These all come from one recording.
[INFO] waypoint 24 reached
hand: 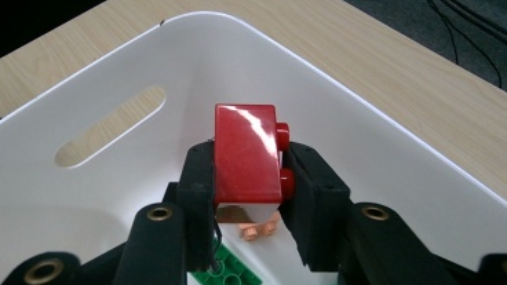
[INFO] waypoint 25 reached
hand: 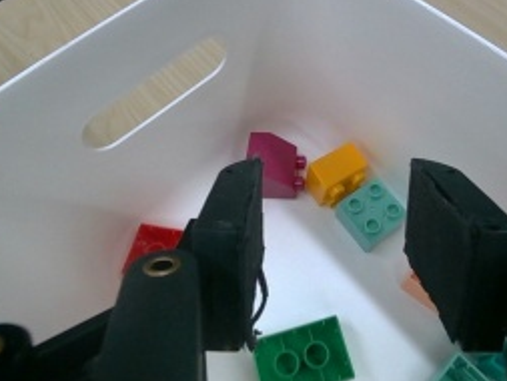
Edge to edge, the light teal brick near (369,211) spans 4 cm.
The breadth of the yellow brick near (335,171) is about 3 cm.
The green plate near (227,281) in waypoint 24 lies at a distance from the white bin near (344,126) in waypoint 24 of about 14 cm.
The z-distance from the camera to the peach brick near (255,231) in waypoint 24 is 24 cm.
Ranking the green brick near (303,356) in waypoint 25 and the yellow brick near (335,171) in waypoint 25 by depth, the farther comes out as the yellow brick.
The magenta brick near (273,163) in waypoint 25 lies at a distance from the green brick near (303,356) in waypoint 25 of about 11 cm.
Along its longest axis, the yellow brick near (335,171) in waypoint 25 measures 4 cm.
